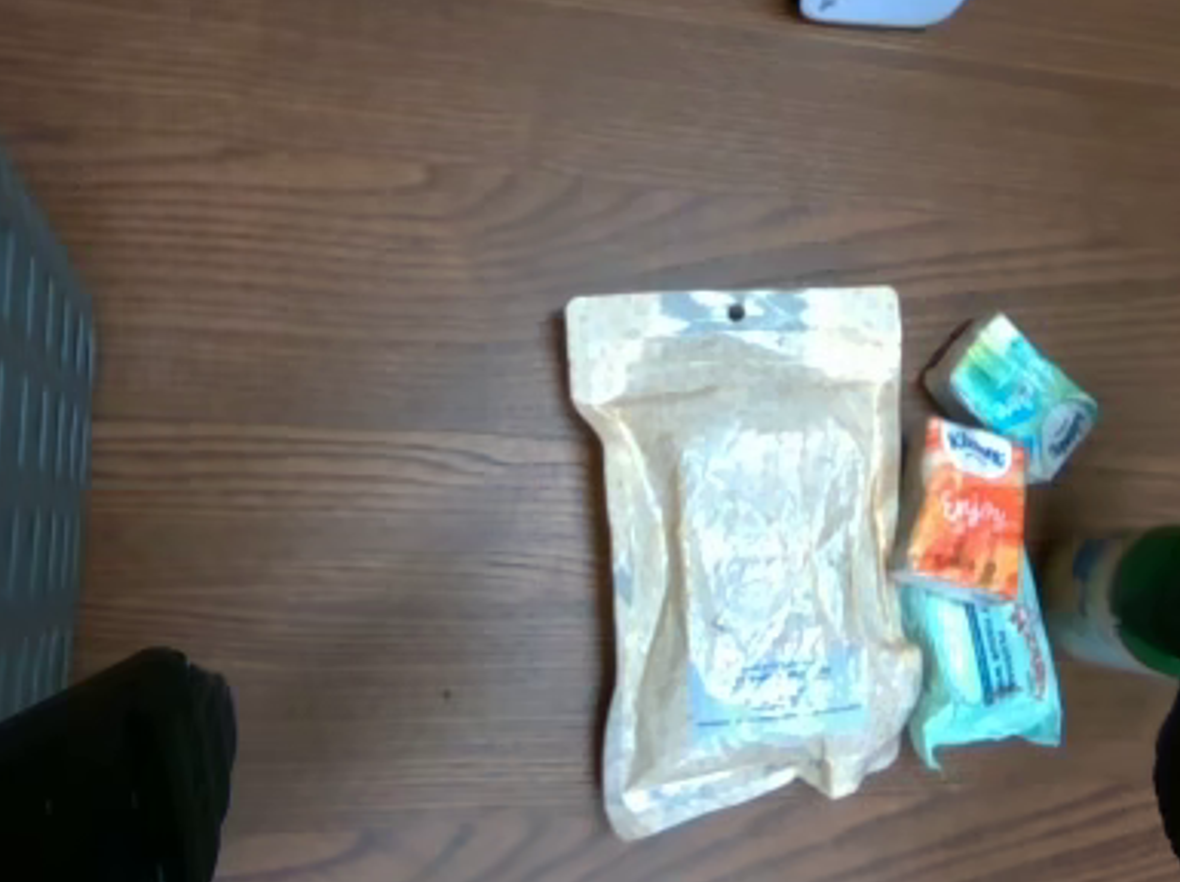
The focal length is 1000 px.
How wide is the small orange carton, for grasping purposes?
The physical width of the small orange carton comes out to 2.0 in.
real length of the small orange carton?
The longest side of the small orange carton is approximately 3.0 in.
